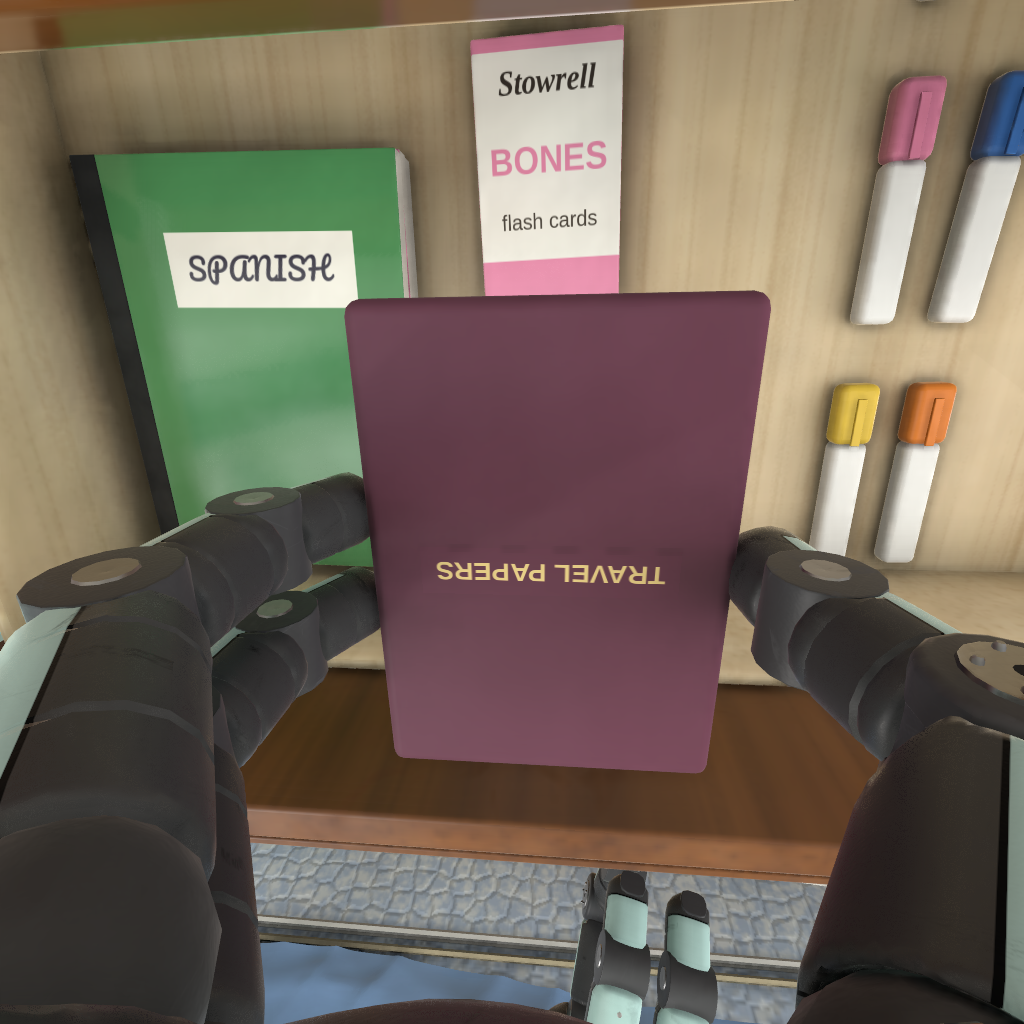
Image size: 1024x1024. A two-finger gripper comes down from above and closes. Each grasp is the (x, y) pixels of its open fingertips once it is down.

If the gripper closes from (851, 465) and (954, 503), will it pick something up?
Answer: No

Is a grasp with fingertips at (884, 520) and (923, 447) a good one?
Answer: No

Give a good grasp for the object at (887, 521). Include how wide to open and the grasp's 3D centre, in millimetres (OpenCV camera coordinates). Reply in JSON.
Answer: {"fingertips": [[872, 473], [941, 473]], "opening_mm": 41, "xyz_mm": [249, -24, 329]}

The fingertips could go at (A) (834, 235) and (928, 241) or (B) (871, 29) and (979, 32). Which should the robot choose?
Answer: A

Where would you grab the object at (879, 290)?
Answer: [[847, 214], [927, 212]]

